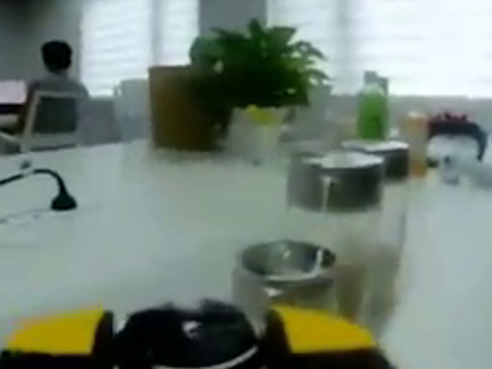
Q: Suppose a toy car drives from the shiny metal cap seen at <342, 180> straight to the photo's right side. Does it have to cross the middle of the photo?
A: no
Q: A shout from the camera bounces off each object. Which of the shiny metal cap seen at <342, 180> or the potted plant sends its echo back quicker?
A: the shiny metal cap
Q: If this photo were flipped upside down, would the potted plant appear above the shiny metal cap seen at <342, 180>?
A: no
